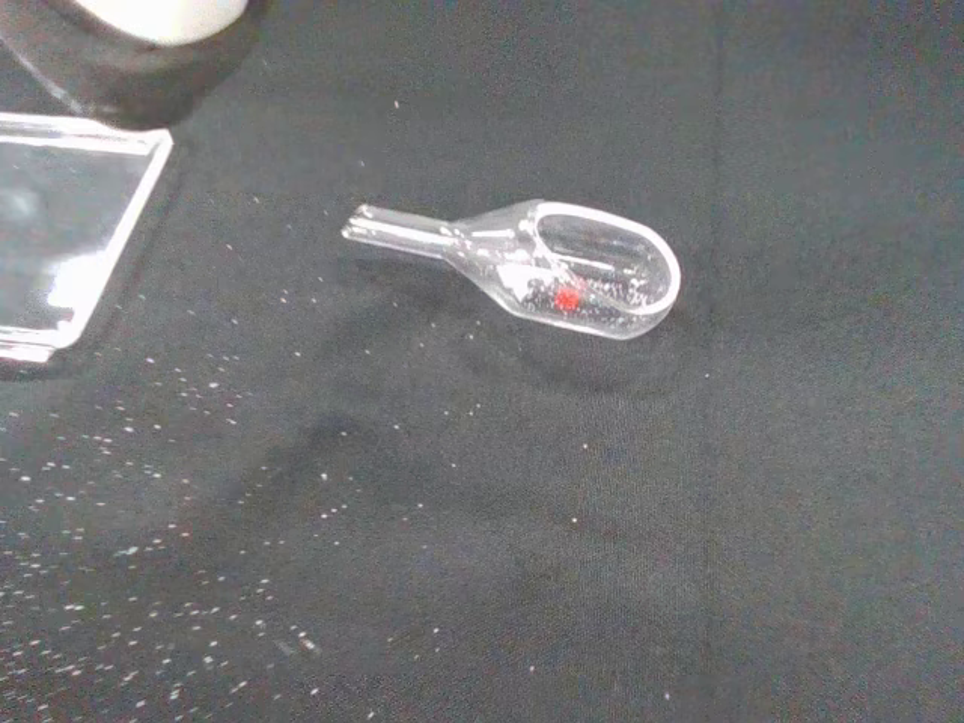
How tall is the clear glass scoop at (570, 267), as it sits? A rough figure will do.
2 cm.
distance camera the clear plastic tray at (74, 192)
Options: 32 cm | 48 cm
32 cm
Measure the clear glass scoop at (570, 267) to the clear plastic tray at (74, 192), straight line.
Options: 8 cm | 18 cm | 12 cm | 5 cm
18 cm
